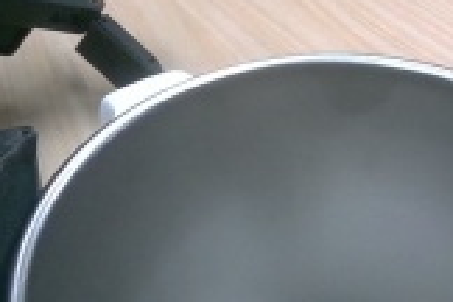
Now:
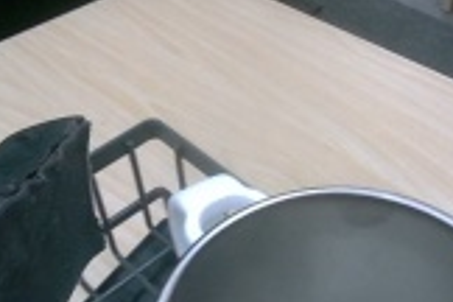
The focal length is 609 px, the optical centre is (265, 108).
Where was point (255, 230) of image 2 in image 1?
moved
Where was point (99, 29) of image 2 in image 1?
out of view
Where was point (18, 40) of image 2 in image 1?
out of view
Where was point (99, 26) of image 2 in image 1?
out of view
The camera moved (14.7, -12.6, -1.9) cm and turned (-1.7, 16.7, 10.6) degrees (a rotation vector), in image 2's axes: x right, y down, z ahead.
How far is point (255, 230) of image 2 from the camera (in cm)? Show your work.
In image 1: it moved, so can't triangulate
Depth ≈ 16.1 cm
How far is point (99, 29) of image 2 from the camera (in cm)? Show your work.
In image 1: out of view, so can't triangulate
Depth ≈ 51.8 cm
